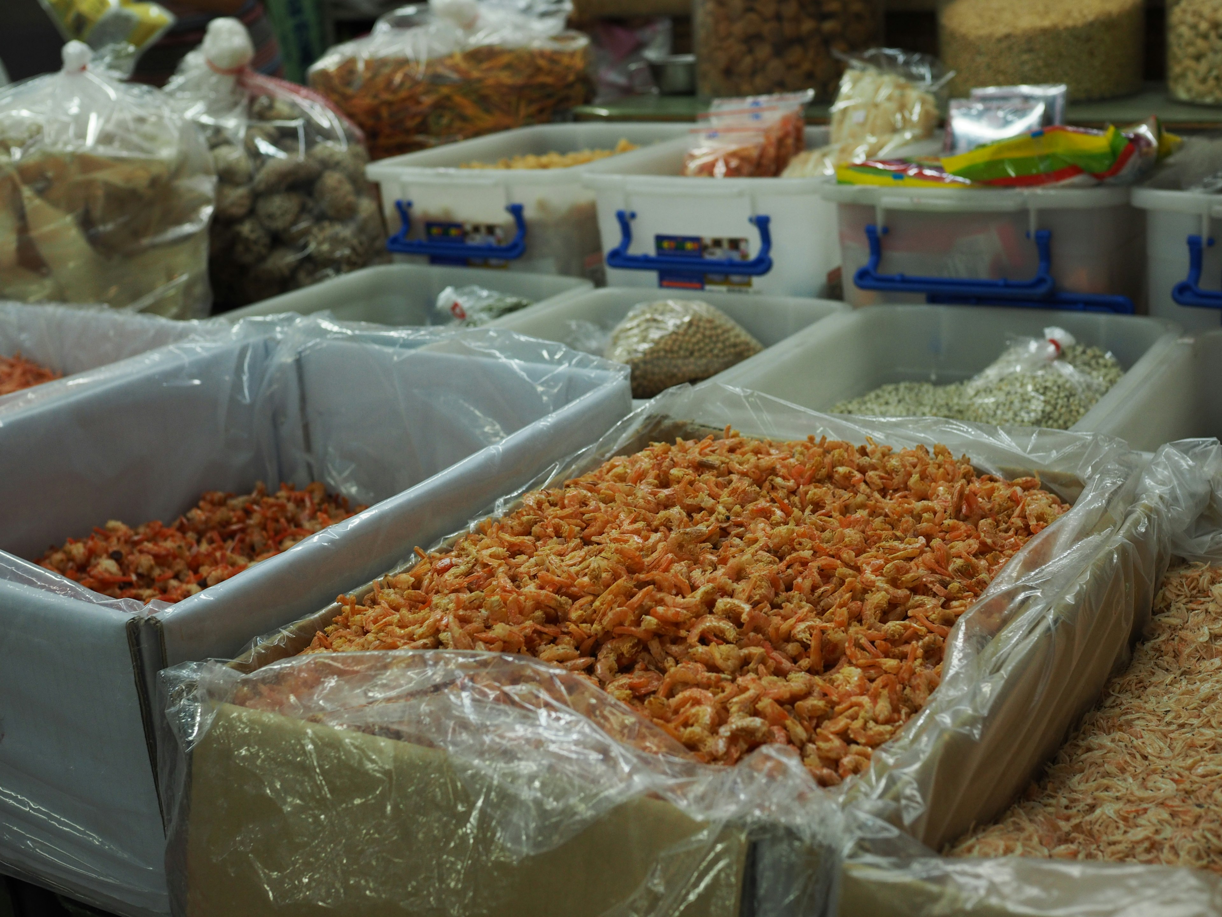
### Could you estimate how far the white plastic storage container near <970, 350> is from the camera?
(A) 1.1 m
(B) 1.7 m
B

### distance camera the plastic container with blue clip near <502, 201>
(A) 8.7 m
(B) 4.1 m
(C) 1.9 m
C

